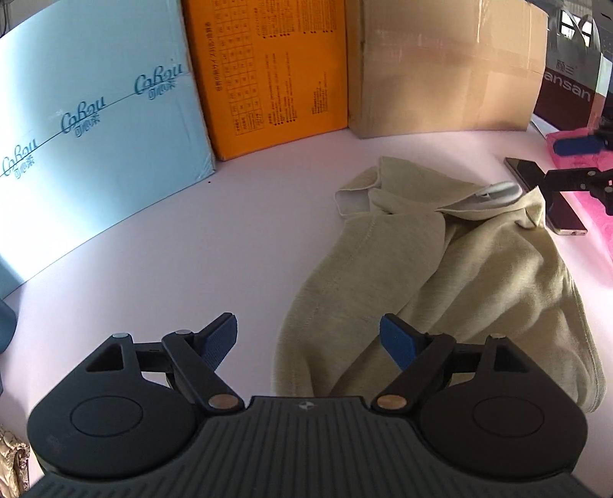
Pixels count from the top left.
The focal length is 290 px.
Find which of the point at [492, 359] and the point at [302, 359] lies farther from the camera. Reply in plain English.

When the point at [492, 359] and the point at [302, 359] are compared by camera distance, the farther is the point at [302, 359].

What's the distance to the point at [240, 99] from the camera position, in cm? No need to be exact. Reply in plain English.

The point at [240, 99] appears at a camera distance of 31 centimetres.

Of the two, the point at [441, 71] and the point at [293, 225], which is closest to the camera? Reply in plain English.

Of the point at [441, 71] and the point at [293, 225], the one in front from the camera's view is the point at [293, 225].

